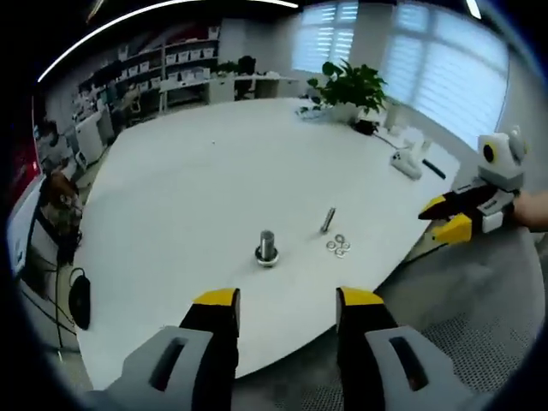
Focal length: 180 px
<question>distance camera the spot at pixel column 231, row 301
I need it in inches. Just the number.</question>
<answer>3.4</answer>
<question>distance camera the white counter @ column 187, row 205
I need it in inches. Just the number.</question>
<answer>13.7</answer>
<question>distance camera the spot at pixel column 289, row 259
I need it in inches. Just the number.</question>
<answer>11.6</answer>
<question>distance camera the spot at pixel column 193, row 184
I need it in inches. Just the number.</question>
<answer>15.7</answer>
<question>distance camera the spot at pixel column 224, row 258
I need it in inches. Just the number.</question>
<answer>11.1</answer>
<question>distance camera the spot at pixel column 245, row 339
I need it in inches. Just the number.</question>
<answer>7.7</answer>
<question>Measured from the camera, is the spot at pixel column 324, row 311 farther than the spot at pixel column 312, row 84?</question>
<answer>No.</answer>
